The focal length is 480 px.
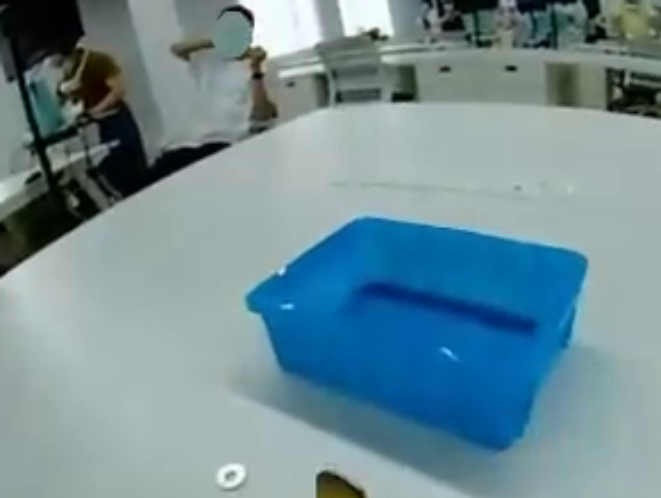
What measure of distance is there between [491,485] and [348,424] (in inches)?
3.32

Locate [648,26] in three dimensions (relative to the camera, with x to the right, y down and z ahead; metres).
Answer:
(2.942, -2.343, 3.525)

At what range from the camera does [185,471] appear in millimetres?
229

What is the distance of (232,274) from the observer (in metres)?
0.44

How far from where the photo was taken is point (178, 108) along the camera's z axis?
3.58 m

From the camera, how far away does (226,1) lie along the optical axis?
11.506ft

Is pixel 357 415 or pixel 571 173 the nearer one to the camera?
pixel 357 415

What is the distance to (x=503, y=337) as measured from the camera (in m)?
0.28

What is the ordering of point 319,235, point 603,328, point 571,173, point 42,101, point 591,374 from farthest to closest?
point 42,101 > point 571,173 > point 319,235 > point 603,328 > point 591,374

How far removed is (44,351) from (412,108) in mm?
894

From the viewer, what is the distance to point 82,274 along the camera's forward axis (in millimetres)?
542

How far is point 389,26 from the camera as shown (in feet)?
18.98

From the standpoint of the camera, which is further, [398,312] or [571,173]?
[571,173]

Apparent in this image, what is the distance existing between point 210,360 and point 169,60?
143.68 inches

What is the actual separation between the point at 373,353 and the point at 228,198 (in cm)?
48.0

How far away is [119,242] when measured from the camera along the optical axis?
618 millimetres

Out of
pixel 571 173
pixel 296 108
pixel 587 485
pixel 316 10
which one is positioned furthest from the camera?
pixel 316 10

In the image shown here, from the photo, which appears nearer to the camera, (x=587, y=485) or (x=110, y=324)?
(x=587, y=485)

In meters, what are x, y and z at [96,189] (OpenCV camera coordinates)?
(-1.080, -0.319, 2.056)

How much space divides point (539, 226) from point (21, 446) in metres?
0.47

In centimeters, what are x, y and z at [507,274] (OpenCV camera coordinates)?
(10.9, 1.2, 28.3)

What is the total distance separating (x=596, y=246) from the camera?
0.36m

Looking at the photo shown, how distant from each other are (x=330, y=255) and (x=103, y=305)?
259 millimetres
